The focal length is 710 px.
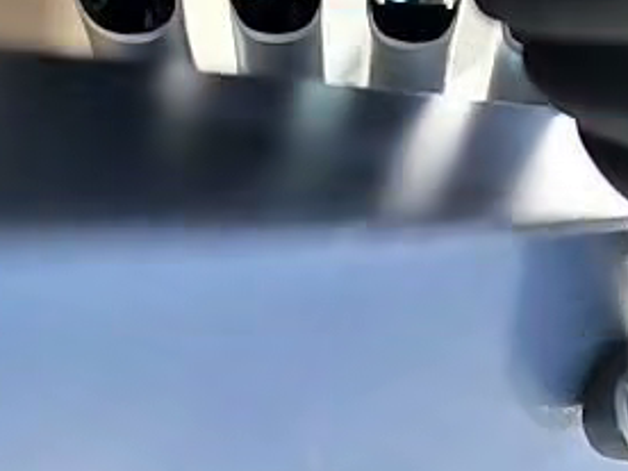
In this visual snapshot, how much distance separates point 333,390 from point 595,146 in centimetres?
3.9

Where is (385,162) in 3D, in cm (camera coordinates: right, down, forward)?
(0.8, -0.8, 8.0)

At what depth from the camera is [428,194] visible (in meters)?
0.078

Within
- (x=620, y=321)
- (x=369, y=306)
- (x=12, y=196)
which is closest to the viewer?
(x=12, y=196)

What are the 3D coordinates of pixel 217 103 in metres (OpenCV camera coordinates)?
(-0.010, -0.013, 0.076)

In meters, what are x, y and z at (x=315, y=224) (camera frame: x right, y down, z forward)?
(0.000, -0.001, 0.064)

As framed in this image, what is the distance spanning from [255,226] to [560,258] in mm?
44

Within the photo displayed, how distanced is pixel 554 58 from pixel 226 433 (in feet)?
0.164

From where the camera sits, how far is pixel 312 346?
7.0cm

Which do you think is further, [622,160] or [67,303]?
[622,160]

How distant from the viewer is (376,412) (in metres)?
0.079

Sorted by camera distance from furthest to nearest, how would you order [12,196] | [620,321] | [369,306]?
1. [620,321]
2. [369,306]
3. [12,196]

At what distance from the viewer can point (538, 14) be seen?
0.067 m

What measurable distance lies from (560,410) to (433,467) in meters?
0.025

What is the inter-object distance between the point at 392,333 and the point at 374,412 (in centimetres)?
1.0

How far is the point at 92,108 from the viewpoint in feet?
0.213

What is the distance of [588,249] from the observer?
89mm

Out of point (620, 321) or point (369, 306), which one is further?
point (620, 321)

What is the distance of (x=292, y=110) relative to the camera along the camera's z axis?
0.081 metres

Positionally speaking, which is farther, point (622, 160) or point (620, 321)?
point (620, 321)

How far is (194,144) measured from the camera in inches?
2.64

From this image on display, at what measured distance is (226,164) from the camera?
0.219 feet
